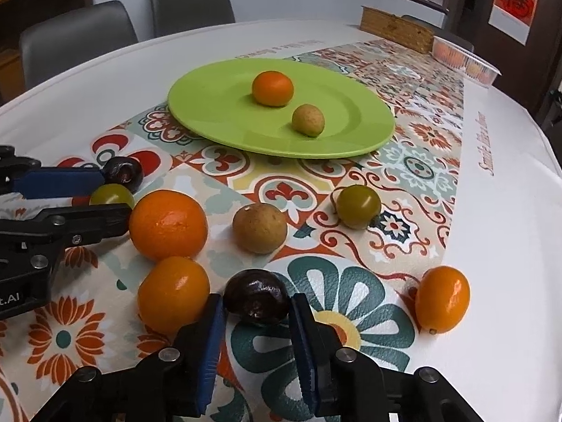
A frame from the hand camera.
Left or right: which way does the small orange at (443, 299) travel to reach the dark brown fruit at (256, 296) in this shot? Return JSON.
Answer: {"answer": "left"}
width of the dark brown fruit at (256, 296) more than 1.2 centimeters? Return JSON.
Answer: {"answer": true}
